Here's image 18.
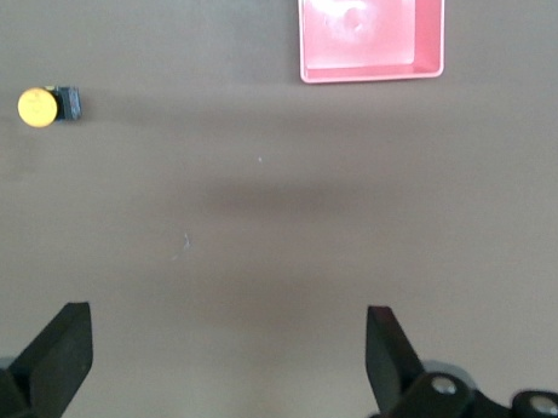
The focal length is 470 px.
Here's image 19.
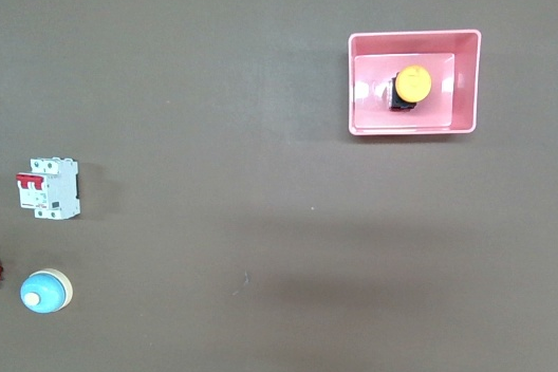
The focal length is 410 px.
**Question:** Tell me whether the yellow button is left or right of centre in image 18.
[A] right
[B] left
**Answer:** B

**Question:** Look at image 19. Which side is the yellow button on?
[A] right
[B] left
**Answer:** A

